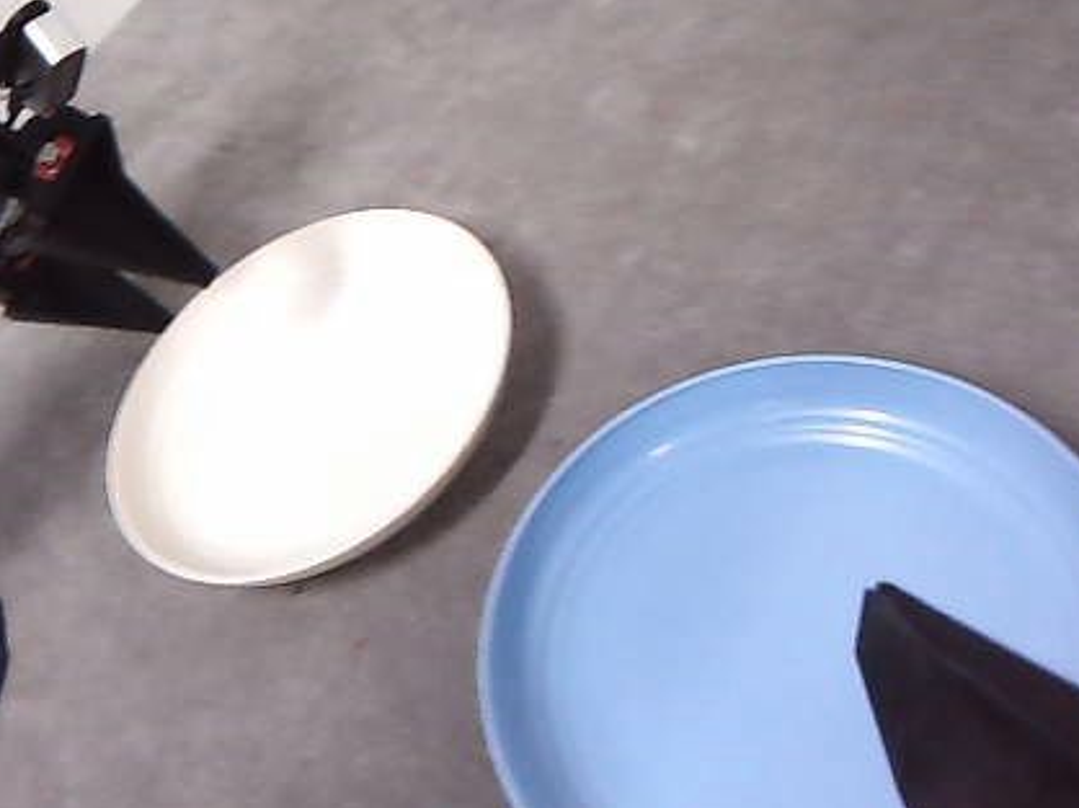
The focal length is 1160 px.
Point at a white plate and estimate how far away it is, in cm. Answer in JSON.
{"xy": [313, 391], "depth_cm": 53.7}
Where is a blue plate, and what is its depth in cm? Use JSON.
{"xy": [824, 644], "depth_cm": 36.8}
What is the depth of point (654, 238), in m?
0.509
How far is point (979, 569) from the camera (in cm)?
36.2
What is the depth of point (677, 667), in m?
0.382
